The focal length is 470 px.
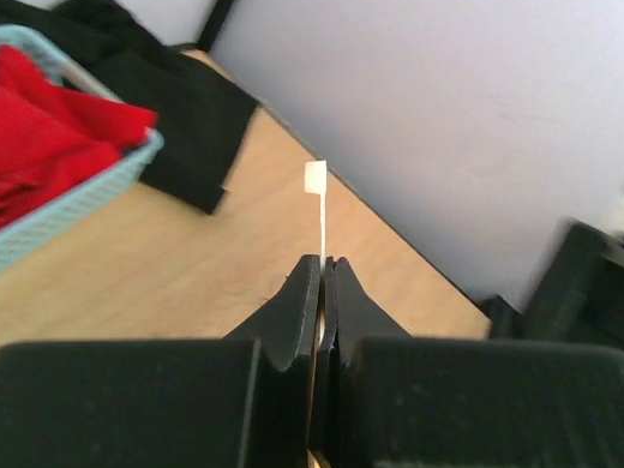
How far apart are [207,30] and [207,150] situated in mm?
340

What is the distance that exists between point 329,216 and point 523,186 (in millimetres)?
320

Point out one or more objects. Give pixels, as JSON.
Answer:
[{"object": "strip", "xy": [322, 232]}]

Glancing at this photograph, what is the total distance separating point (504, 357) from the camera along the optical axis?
0.111 feet

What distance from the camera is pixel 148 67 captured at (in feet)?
2.029

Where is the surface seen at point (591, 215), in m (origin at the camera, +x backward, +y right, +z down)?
(-0.723, 0.438, -0.029)

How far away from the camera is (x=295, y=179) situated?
29.78 inches

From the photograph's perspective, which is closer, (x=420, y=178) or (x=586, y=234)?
(x=586, y=234)

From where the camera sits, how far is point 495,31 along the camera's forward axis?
2.196 ft

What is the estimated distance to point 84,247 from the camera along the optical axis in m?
0.493

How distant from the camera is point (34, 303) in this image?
43.4 centimetres

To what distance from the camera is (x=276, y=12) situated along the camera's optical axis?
0.810m

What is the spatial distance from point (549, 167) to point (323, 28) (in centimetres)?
43.4

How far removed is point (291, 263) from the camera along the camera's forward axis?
640 mm

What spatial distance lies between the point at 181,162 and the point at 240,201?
11.5 cm

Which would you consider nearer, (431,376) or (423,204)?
(431,376)

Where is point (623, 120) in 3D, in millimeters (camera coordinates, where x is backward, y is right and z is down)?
(-645, 442, -161)

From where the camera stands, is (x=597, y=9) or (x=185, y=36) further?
(x=185, y=36)
